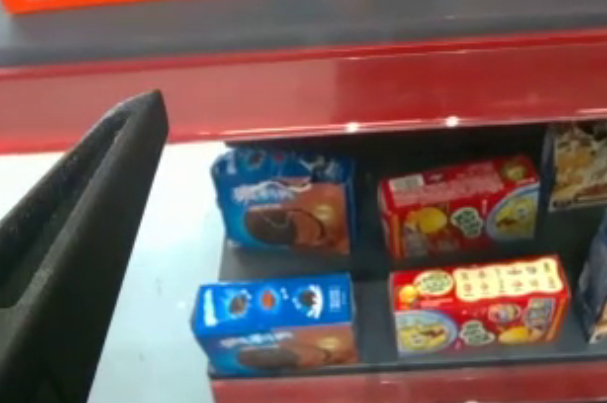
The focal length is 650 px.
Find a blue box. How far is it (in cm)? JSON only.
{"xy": [271, 324], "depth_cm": 50.9}
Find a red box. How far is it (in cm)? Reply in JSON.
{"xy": [459, 208], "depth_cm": 58.9}
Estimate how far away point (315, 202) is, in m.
0.603
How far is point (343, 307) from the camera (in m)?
0.513
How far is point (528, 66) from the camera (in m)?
0.276
